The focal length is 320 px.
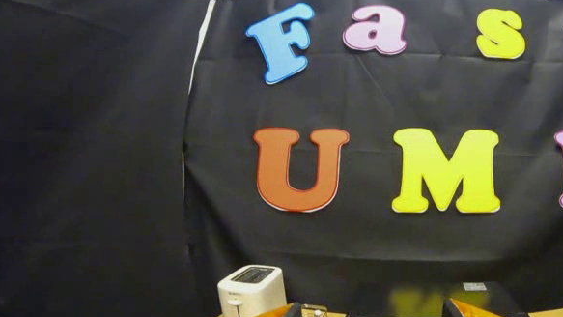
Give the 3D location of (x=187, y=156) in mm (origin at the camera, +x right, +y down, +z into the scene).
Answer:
(-320, -12, 1013)

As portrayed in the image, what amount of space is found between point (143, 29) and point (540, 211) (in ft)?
4.457

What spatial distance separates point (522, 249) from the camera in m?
0.621

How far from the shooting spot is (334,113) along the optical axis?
0.925 m

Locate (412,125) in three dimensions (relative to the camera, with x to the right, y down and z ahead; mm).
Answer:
(381, -116, 844)

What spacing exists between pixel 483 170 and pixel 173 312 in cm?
111.6

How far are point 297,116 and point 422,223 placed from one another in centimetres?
52.4

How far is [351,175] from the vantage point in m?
0.871

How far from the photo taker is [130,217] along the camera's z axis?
0.831 m

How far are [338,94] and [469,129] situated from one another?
0.422 m

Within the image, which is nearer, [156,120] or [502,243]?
[502,243]

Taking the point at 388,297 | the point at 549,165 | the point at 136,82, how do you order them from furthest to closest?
1. the point at 136,82
2. the point at 549,165
3. the point at 388,297

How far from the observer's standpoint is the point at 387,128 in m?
0.867

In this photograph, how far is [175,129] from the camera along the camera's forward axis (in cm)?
98.4

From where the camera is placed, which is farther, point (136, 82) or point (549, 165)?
point (136, 82)

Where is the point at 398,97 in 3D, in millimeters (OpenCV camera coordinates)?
(344, -216, 869)

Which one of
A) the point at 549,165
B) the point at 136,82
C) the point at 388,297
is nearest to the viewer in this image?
the point at 388,297

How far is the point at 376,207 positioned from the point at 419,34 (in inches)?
25.96

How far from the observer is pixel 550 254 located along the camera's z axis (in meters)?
0.589

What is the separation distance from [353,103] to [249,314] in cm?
71.7

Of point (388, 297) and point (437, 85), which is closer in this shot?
point (388, 297)

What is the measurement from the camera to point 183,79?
101.1cm

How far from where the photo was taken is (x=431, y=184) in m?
0.784
